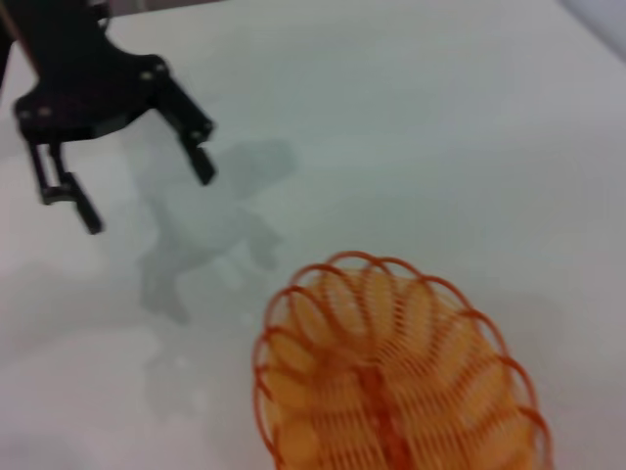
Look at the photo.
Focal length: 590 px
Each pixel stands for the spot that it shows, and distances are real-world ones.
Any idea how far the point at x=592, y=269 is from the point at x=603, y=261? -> 1.2 centimeters.
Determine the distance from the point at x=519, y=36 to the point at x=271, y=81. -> 27.4 centimeters.
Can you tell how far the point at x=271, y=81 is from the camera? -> 59.4 centimeters.
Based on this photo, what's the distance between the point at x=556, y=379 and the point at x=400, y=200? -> 17.8 centimeters.
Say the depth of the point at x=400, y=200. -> 47.7 centimeters.
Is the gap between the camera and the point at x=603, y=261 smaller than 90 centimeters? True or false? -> True.
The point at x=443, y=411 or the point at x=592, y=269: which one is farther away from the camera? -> The point at x=592, y=269.
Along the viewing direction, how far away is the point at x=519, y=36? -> 64.1 centimeters.
